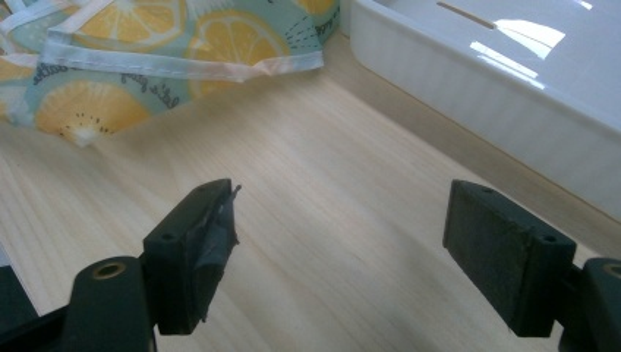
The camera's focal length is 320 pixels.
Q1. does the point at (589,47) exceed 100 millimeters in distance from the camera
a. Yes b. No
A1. a. Yes

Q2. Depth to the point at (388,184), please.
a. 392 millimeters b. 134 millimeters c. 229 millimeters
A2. b. 134 millimeters

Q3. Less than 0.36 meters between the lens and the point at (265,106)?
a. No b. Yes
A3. b. Yes

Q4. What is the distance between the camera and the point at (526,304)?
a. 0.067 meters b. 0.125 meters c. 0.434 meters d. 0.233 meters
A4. a. 0.067 meters

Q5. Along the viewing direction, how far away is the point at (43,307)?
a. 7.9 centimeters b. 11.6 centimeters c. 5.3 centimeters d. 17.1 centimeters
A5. b. 11.6 centimeters

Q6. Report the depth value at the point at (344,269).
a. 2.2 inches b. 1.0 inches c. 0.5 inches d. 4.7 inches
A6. d. 4.7 inches

